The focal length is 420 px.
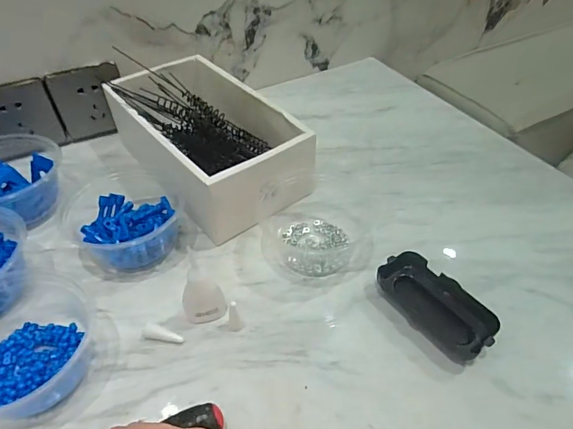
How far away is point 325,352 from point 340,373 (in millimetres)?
22

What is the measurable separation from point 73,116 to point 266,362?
405mm

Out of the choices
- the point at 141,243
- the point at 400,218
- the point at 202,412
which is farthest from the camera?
the point at 400,218

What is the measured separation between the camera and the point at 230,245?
452mm

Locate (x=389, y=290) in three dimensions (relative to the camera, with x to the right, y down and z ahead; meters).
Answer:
(0.100, 0.073, 0.401)

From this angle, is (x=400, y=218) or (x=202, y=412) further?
(x=400, y=218)

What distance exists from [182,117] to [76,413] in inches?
12.72

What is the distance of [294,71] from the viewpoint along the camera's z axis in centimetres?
68.6

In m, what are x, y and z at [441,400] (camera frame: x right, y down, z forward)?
(0.125, 0.150, 0.335)

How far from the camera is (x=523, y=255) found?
1.412ft

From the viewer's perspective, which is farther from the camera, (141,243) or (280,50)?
(280,50)

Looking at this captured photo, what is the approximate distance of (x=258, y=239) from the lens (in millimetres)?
453

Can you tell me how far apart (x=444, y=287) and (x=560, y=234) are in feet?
0.603

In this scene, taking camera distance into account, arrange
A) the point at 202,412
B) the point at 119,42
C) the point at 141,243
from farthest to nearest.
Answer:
the point at 119,42
the point at 141,243
the point at 202,412

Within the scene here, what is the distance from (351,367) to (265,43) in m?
0.480

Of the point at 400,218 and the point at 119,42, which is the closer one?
the point at 400,218

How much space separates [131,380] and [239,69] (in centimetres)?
45.9

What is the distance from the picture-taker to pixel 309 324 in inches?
15.10

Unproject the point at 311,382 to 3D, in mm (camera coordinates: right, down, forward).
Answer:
(21, 138, 345)

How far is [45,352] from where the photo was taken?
1.176ft

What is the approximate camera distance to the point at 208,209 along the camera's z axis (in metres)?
0.450

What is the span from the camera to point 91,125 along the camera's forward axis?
563mm

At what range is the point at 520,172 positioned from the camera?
0.517 m
